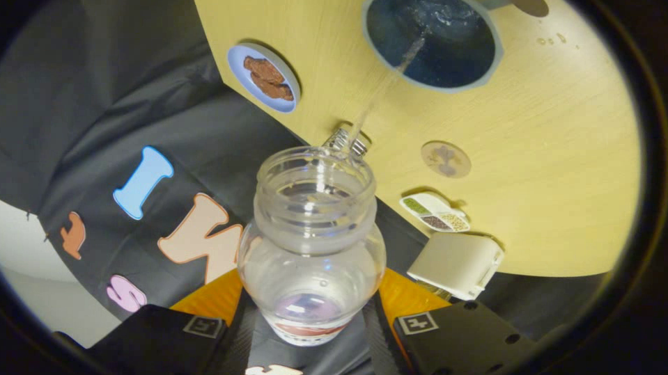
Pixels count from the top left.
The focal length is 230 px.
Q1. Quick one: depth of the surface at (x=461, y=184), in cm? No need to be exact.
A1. Maybe 37 cm.

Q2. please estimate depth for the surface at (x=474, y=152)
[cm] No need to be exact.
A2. Maybe 28 cm.

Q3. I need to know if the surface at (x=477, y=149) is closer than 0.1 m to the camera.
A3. No

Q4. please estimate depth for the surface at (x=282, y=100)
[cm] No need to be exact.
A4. Approximately 48 cm.

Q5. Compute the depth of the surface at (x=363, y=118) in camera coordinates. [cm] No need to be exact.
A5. Around 40 cm.

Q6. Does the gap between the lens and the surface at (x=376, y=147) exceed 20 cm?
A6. Yes

